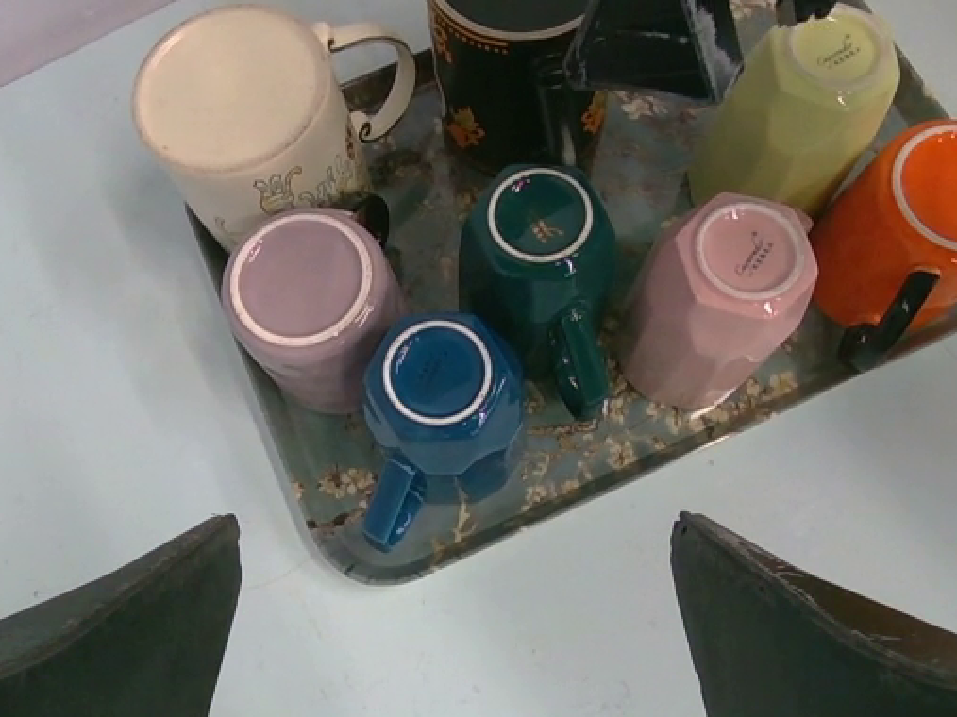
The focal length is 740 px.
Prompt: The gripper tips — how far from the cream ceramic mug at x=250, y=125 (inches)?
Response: approx. 11.2 inches

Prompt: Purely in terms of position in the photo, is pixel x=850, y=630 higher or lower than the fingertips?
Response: lower

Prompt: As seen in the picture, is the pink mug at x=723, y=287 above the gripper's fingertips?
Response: yes

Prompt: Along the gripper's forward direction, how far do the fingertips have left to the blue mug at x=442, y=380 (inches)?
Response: approx. 5.5 inches

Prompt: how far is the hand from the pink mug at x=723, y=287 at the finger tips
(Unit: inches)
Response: approx. 8.6 inches

